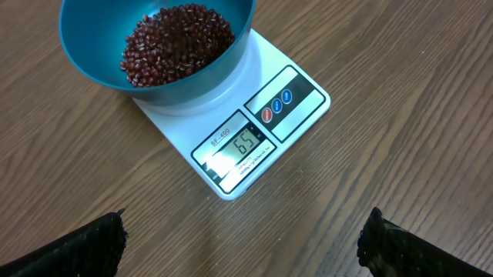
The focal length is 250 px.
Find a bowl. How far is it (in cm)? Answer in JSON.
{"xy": [96, 23], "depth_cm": 23.8}
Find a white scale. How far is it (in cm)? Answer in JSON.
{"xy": [232, 137], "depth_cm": 25.1}
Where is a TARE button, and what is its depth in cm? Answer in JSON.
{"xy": [276, 102], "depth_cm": 25.8}
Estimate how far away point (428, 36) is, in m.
0.286
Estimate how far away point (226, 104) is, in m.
0.258
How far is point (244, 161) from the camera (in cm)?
24.5
